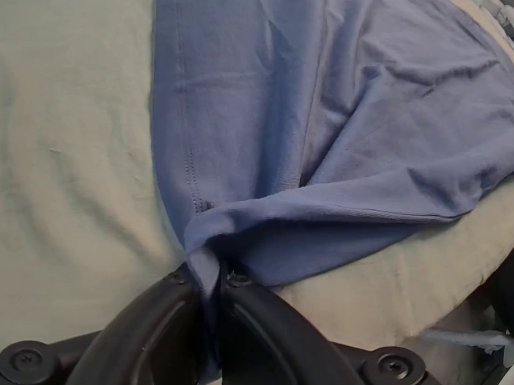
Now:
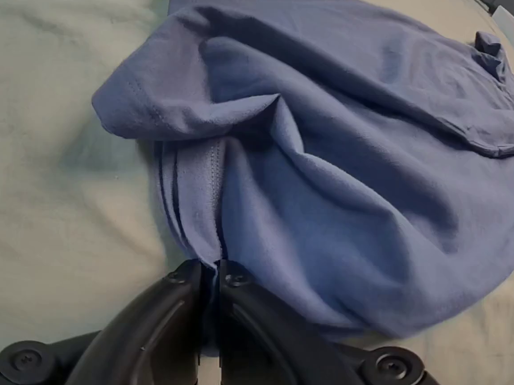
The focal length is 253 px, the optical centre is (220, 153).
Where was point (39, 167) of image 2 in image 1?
[92, 18]
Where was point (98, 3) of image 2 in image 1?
out of view
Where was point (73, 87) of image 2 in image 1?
out of view
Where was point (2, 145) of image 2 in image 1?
[63, 19]
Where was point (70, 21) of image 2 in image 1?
out of view
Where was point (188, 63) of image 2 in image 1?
out of view
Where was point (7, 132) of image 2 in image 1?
[66, 14]
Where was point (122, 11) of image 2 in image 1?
out of view
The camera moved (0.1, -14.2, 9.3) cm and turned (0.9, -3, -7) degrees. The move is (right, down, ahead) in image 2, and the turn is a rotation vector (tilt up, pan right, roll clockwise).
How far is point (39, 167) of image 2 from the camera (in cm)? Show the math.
Match in image 1: (92, 18)
Lens distortion: too large to triangulate
Estimated depth ≈ 11.0 cm
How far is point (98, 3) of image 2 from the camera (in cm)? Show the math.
Match in image 1: out of view, so can't triangulate
Estimated depth ≈ 17.8 cm
